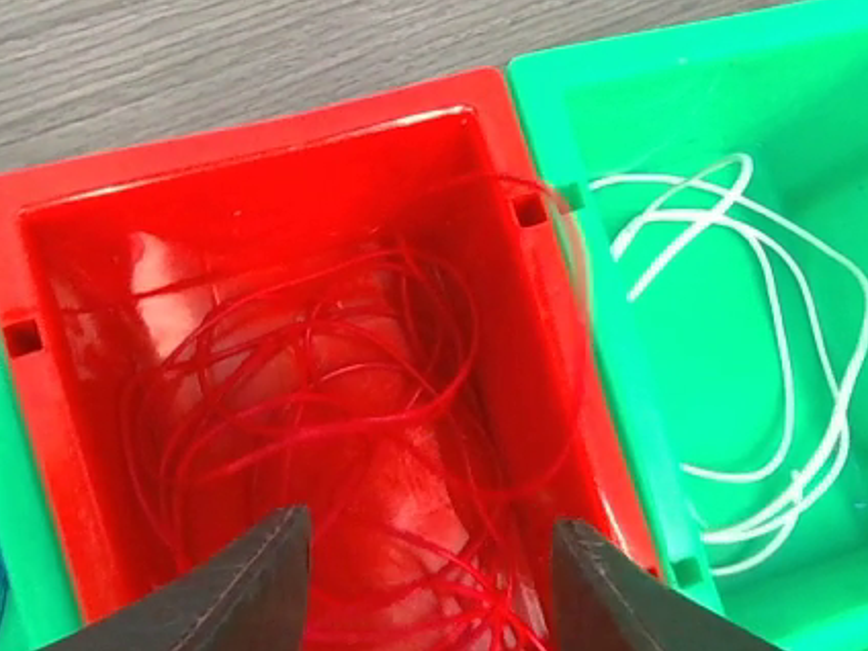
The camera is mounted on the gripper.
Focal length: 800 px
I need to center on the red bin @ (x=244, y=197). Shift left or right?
left
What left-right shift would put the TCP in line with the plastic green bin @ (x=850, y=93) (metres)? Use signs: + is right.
0.118
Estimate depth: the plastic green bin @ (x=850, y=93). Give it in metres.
0.225
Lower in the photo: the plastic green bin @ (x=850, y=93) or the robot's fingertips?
the robot's fingertips
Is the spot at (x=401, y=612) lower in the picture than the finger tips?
yes
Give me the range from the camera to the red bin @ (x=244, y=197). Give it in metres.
0.189
